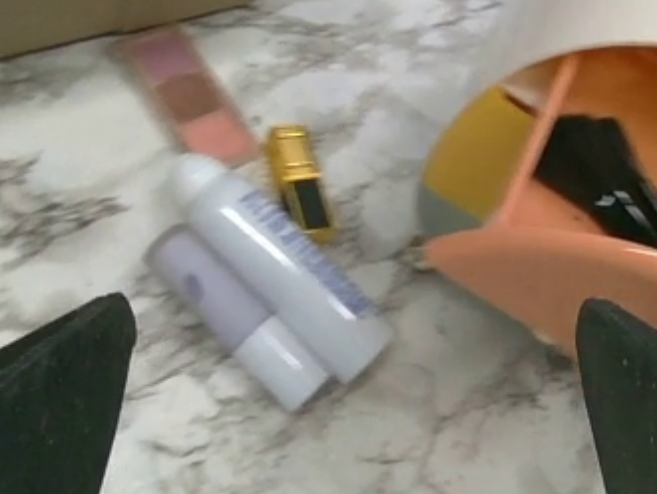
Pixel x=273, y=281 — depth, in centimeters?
~42.5 cm
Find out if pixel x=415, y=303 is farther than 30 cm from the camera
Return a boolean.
true
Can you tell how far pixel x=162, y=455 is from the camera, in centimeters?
~40.6 cm
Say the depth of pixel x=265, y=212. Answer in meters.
~0.431 m
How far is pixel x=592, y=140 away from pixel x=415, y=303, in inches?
~7.7 in
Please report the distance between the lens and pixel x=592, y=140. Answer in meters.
~0.314 m
